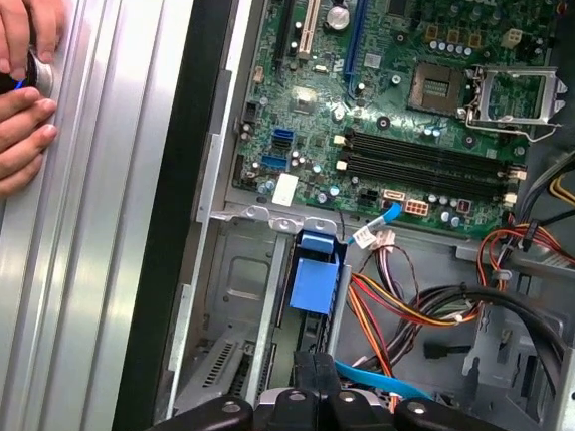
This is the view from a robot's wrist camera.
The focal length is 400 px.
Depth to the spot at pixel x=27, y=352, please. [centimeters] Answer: About 37.6 centimeters from the camera.
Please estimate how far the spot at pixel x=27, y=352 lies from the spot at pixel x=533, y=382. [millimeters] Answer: About 464 millimeters apart.
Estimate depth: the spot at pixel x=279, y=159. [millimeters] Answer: Looks like 343 millimeters.
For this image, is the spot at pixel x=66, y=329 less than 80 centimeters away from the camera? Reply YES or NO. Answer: YES.
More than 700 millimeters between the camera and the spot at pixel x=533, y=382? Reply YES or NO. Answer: NO.
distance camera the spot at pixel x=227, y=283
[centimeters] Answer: About 36.5 centimeters from the camera.
